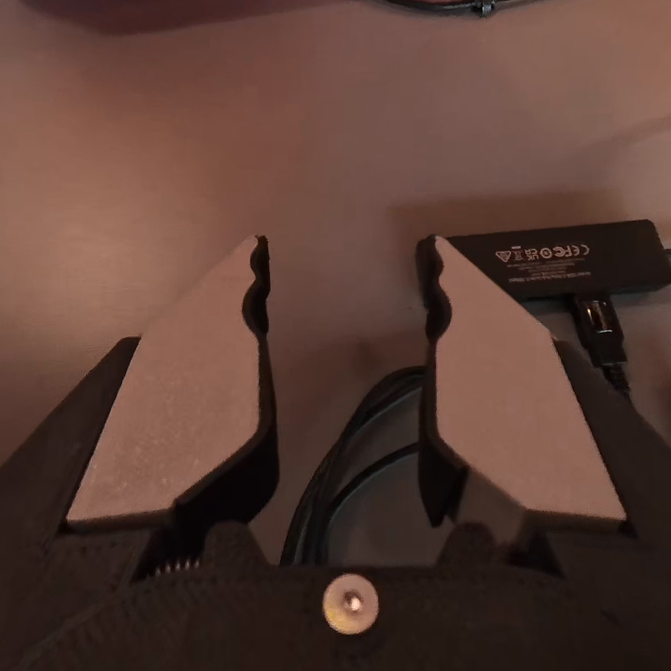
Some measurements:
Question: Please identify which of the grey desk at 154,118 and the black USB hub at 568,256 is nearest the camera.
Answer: the black USB hub

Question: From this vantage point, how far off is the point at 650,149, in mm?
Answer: about 221 mm

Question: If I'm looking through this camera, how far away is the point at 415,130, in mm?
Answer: about 226 mm

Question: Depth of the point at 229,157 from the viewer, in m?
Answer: about 0.225 m

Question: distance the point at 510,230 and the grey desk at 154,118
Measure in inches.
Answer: about 7.3 in

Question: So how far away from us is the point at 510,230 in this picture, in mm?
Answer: about 214 mm

